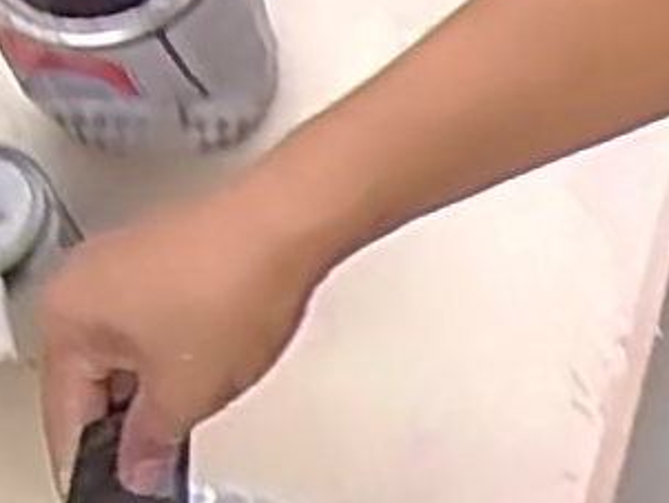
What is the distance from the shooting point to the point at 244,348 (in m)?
0.475

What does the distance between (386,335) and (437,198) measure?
1.620 ft

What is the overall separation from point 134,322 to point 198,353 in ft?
0.078

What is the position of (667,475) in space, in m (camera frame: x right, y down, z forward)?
(0.327, 0.220, 1.362)

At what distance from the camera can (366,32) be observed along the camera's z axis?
3.561ft

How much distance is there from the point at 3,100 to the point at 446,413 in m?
0.372

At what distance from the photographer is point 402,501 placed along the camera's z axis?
895 mm

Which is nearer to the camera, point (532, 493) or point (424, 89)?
point (424, 89)

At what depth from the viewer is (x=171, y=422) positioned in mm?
492

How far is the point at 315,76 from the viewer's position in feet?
3.559

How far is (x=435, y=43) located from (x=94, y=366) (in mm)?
161

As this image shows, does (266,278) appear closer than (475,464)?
Yes

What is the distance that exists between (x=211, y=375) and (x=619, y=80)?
16.8 centimetres

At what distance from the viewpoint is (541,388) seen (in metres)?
0.929

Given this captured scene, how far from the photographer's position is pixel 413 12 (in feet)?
3.565

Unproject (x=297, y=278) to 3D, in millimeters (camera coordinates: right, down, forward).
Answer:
(-12, 9, 468)

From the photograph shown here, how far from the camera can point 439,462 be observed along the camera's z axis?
90.8cm

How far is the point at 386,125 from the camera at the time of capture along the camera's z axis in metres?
0.455

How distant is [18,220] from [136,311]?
13.85 inches

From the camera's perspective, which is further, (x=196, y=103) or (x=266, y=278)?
(x=196, y=103)

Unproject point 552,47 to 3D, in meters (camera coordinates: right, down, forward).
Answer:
(0.071, -0.067, 0.455)
